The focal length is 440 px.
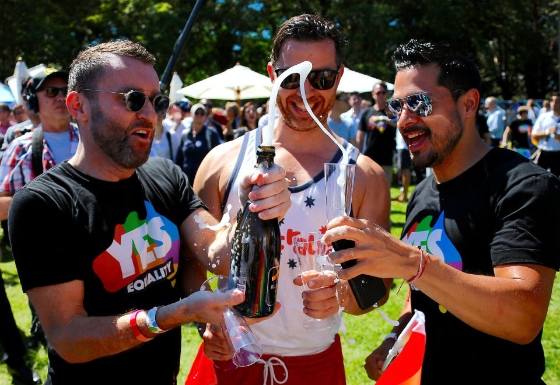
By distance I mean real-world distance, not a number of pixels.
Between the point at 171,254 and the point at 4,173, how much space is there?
215 centimetres

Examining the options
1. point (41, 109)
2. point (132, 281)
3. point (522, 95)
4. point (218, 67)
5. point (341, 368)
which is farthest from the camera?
point (522, 95)

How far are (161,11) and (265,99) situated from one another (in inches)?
333

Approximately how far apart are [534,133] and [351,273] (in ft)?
32.4

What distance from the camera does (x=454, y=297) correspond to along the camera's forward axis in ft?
5.19

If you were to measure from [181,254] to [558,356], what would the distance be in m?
3.82

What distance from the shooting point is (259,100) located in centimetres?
3092

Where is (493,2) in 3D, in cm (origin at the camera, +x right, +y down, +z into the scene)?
(1335, -1193, 2748)

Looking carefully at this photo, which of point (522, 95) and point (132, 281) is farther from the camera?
point (522, 95)

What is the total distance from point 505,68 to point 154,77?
36.4 metres

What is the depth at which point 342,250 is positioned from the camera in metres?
1.38

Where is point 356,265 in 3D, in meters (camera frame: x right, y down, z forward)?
(0.24, 0.23, 1.40)

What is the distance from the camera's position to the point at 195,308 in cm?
147

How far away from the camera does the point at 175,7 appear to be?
86.5ft

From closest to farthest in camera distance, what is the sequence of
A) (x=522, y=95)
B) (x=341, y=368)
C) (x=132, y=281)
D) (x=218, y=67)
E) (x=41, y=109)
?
(x=132, y=281) < (x=341, y=368) < (x=41, y=109) < (x=218, y=67) < (x=522, y=95)

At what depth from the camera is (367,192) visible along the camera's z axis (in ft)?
7.52

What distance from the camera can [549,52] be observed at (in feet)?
109

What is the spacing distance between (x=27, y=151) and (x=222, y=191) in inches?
86.3

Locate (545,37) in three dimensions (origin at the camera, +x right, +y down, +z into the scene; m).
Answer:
(19.00, -11.14, 31.45)

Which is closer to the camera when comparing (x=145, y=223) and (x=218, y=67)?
(x=145, y=223)

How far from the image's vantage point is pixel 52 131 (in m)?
3.86

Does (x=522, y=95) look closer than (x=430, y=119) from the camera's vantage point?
No

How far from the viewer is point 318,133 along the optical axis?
2.52m
